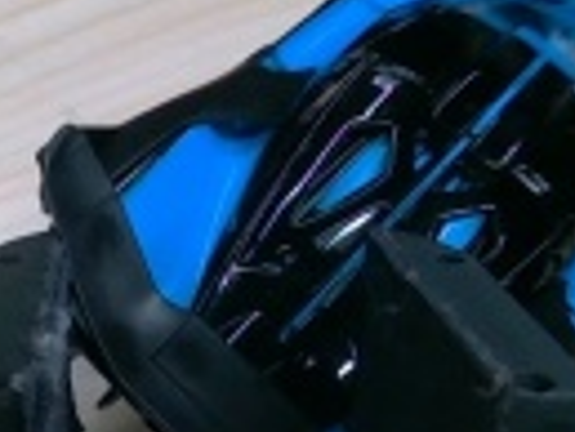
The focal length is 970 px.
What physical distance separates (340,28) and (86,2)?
122 millimetres

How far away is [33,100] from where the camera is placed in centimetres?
20.7

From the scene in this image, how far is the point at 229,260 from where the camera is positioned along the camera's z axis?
0.326ft

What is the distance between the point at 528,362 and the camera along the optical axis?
0.07 metres

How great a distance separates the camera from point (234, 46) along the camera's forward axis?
240 mm

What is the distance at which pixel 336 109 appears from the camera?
11.6 cm

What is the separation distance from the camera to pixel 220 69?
0.768 feet

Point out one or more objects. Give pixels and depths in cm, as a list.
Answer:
- toy car (394,184): 11.2 cm

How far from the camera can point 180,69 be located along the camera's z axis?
0.752 feet

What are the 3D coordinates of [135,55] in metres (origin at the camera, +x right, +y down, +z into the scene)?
(-0.036, -0.038, 0.227)

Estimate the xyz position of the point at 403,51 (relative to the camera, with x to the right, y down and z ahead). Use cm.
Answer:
(1.4, -2.1, 12.9)

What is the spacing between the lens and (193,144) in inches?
4.04

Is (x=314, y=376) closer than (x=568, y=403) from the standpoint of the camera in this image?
No

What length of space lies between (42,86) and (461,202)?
0.12 m

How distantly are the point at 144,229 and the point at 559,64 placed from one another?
0.08 m

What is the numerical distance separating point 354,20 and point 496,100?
0.02m
